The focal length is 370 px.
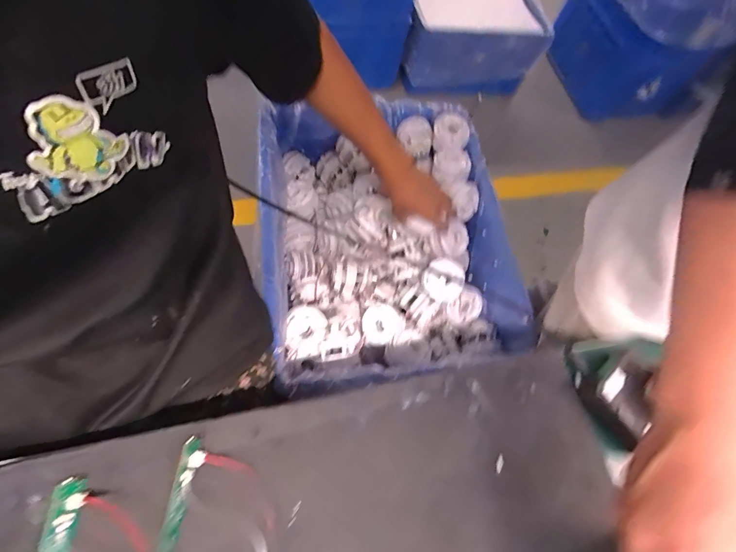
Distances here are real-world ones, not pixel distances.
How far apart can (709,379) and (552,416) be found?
0.396ft

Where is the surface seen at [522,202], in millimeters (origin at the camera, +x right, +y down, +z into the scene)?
(536, -254, 1287)

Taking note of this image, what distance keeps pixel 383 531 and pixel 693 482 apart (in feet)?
0.684

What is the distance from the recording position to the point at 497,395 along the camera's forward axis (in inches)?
13.36

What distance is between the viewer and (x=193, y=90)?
1.205 feet

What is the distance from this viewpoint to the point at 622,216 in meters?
0.402

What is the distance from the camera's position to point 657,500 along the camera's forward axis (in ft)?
0.692

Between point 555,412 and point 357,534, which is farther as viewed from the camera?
point 555,412

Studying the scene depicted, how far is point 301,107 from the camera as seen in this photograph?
0.684 metres

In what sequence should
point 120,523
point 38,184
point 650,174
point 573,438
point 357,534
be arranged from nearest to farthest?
point 38,184 < point 120,523 < point 357,534 < point 573,438 < point 650,174

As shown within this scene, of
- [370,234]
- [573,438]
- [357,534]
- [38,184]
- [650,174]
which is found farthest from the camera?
[370,234]

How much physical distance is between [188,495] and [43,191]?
223 mm

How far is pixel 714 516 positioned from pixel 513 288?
465 mm

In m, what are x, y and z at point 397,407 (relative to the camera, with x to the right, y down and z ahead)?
(0.026, 0.115, 0.324)

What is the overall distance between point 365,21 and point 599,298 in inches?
46.62

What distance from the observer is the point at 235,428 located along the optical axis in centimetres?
30.5

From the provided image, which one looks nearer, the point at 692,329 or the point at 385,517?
the point at 692,329

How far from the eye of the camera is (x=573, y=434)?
1.077ft

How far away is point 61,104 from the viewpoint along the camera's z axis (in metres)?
0.180

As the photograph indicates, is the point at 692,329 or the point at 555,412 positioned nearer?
the point at 692,329

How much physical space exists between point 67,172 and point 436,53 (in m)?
1.253

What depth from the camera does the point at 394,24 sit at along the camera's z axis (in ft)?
3.963

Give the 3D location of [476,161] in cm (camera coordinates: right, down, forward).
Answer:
(20.2, -21.4, 69.2)
